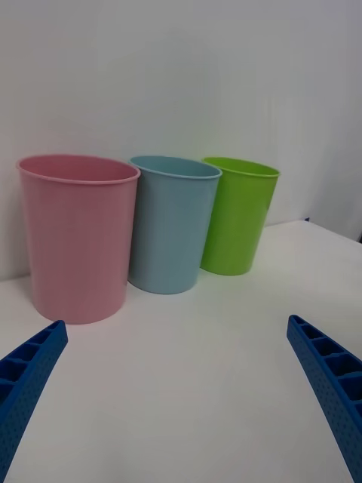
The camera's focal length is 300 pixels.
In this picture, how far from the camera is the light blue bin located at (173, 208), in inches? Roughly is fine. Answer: Somewhere near 19 inches.
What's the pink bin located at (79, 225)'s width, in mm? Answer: Somewhere near 143 millimetres.
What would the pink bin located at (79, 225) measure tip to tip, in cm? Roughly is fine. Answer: Somewhere around 26 centimetres.
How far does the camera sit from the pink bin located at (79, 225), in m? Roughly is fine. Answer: The camera is 0.38 metres from the pink bin located at (79, 225).
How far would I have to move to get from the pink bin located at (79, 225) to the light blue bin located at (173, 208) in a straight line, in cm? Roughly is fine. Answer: Roughly 16 centimetres.
